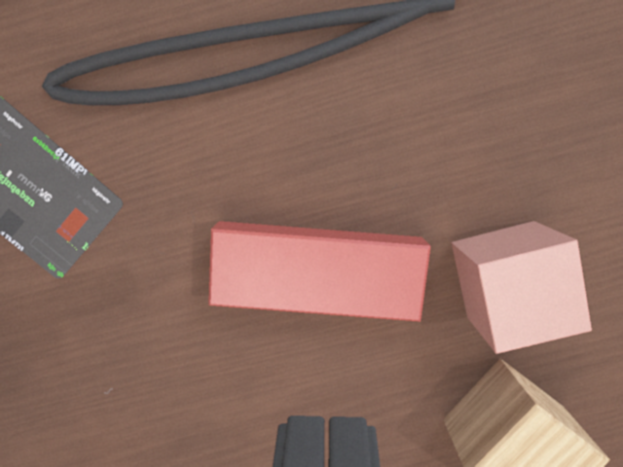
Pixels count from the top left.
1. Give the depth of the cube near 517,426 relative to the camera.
0.212 metres
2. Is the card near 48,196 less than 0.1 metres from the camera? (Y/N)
N
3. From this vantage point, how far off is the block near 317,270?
0.222 metres
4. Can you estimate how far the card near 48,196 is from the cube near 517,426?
0.242 metres
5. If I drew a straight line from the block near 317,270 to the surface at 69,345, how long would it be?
0.139 metres
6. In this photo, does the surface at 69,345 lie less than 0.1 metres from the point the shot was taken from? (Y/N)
N
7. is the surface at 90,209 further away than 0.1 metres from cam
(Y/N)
Y
